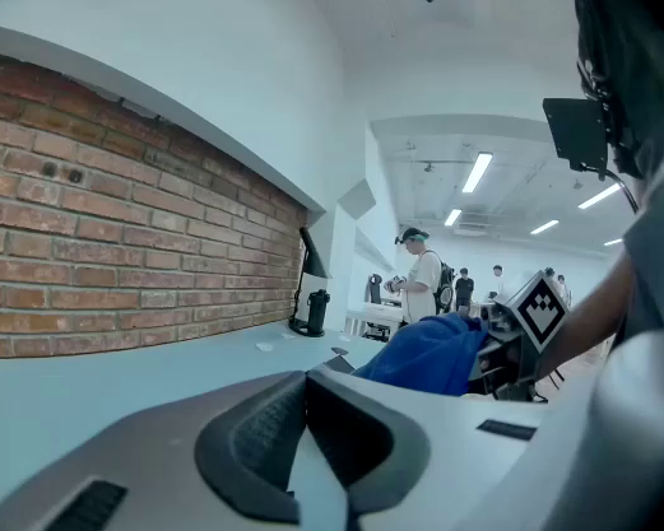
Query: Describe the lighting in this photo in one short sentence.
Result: The room is brightly lit, with a cool, slightly bluish tint.
Query: Am I right that the surface at x=442, y=190 is closer to the camera than the surface at x=196, y=178, or not? Yes or no?
Result: No
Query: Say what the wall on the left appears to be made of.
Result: Reddish-brown bricks
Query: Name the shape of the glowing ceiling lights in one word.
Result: Rectangular
Query: dist the cloth at x=426, y=355 to the surface at x=204, y=136, in centimeters? Just the number.
Result: 73.6
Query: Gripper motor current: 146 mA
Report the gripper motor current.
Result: 146 mA
Query: Which one is closer up, the surface at x=200, y=171 or the cloth at x=426, y=355?
Result: cloth at x=426, y=355
